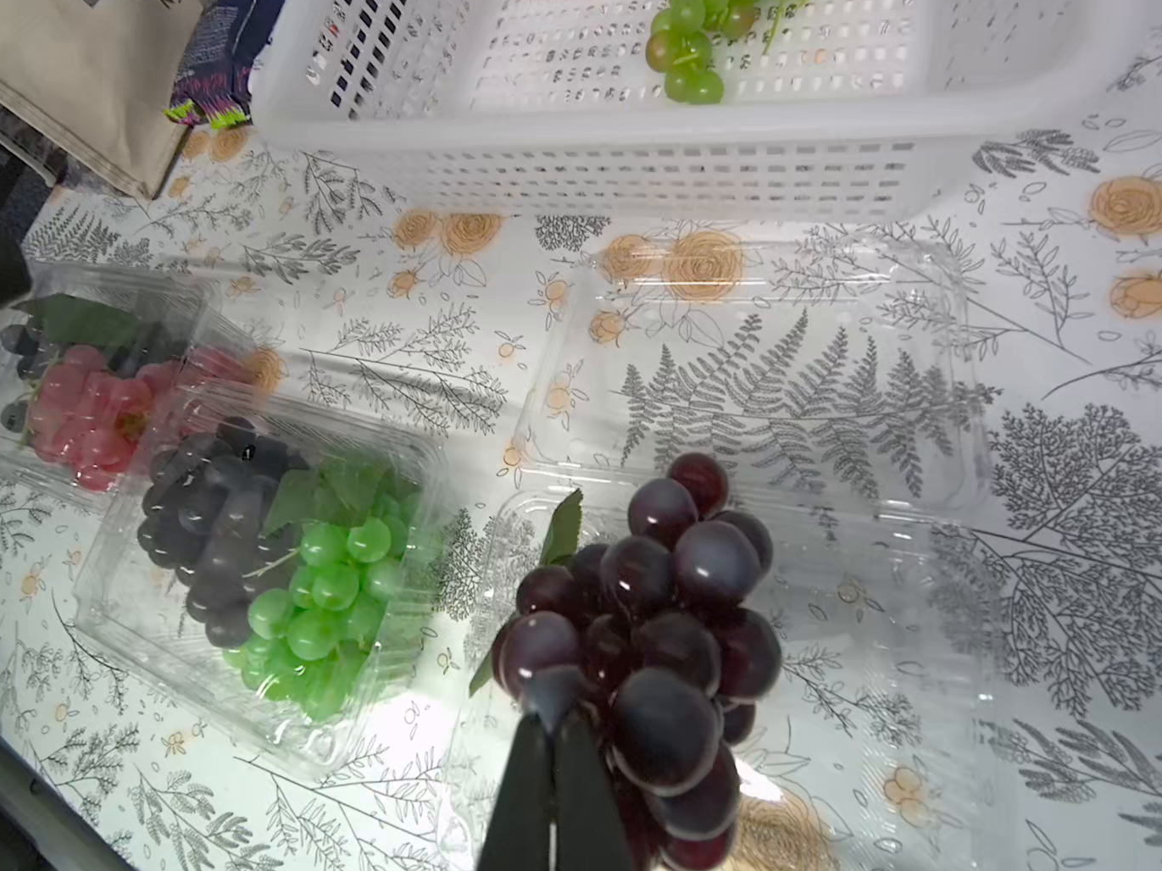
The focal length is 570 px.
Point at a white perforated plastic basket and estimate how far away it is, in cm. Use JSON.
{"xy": [454, 64], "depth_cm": 38.0}
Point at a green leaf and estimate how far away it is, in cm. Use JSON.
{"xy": [75, 318], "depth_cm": 35.9}
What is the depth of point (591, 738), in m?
0.086
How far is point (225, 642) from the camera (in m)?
0.248
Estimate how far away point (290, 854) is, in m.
0.271
